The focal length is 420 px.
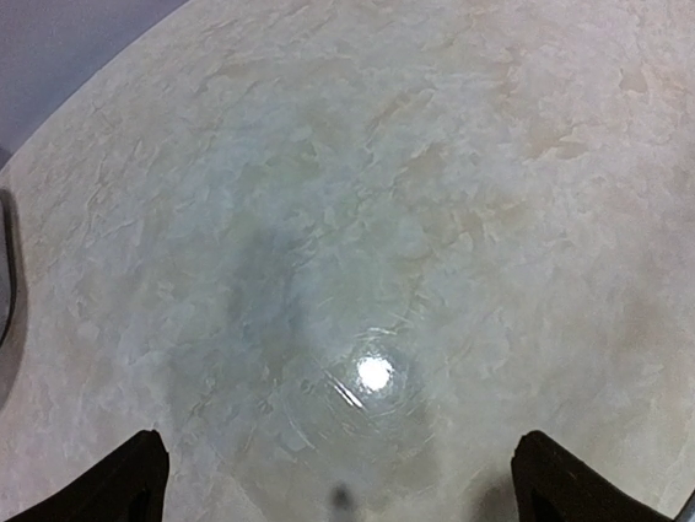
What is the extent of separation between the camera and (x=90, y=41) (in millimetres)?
427

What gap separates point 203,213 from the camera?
301 millimetres

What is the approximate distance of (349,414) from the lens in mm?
224

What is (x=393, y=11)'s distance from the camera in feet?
1.18

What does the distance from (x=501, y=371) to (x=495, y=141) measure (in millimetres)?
159

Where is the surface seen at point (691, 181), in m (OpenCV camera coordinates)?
(0.254, -0.056, 0.232)

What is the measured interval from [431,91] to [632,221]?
179 millimetres

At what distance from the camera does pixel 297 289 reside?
261 mm

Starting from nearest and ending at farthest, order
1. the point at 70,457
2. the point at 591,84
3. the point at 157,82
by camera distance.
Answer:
the point at 70,457, the point at 591,84, the point at 157,82

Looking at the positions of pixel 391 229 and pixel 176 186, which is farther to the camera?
pixel 176 186

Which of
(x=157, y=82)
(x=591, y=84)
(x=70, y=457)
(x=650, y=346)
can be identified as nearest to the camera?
(x=650, y=346)

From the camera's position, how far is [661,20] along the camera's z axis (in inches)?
11.82

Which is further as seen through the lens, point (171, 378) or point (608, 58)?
point (608, 58)

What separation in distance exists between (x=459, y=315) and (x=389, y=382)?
5.6 centimetres

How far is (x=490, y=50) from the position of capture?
31.5 cm

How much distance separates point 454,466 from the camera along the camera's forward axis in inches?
7.92

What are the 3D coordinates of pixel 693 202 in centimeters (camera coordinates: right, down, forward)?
(24.7, -3.9, 22.6)

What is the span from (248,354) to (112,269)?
145 mm

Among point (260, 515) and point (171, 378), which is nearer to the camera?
point (260, 515)

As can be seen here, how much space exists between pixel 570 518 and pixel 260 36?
1.465 feet

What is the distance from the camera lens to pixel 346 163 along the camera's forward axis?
0.962 ft

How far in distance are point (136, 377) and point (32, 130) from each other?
42.6 cm

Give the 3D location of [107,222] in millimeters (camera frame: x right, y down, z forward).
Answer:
(-208, -32, 320)
